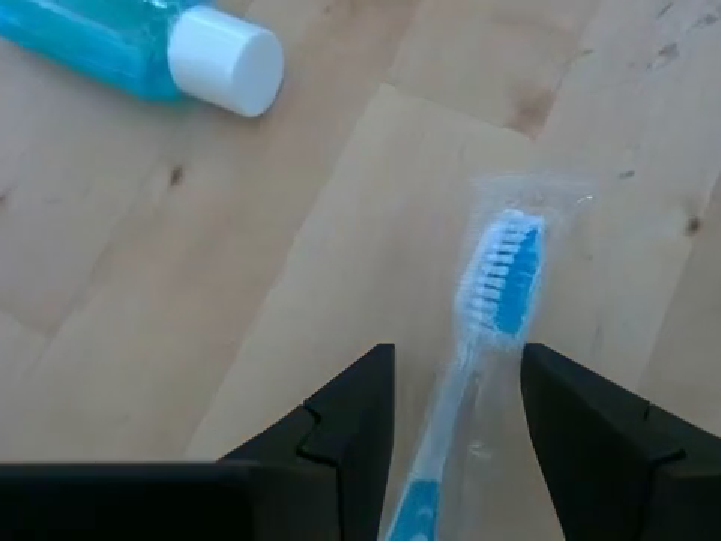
camera to the wrapped toothbrush at (490,325) distance pls
In centimetres, please.
=> Somewhere near 10.8 cm.
Kindly provide the distance between the wrapped toothbrush at (490,325) and pixel (520,450). In centimetres, please.
=> Somewhere around 3.0 cm.
Tell me how far into the scene pixel (51,36) sits, measured from the camera. In centimetres, please.
=> 13.7 cm.
How far is pixel (460,116) from me, looking through this camera in centimetres?
=> It's roughly 12.7 cm from the lens.
Estimate depth: pixel (520,450). In centimetres, please.
=> That's 10.8 cm.
Can you tell how far pixel (401,302) is from the camera in centimetres?
=> The depth is 11.9 cm.
camera to pixel (496,188) distance pls
In centimetres, please.
=> Pixel (496,188) sits about 12.1 cm away.
